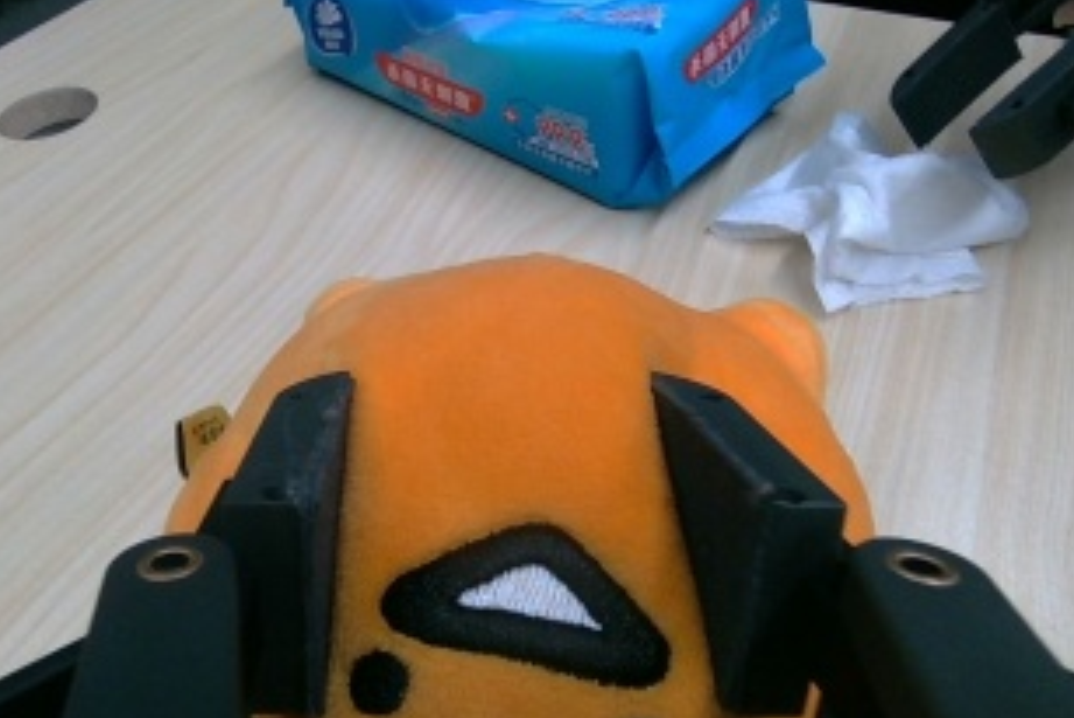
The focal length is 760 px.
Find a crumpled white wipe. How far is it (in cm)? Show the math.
Pixel: (879, 215)
Endpoints: (796, 158), (976, 286)
Size in pixels = sqrt((976 - 796)^2 + (286 - 158)^2) = 221 px
True size ≈ 7.4 cm
Distance = focal length * true size / size in pixels = 760 * 7.4 / 221 = 25.4 cm
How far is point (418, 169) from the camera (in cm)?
31.6
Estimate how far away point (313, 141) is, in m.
0.336
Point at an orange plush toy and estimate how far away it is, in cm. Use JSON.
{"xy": [530, 359], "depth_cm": 9.6}
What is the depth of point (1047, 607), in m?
0.182
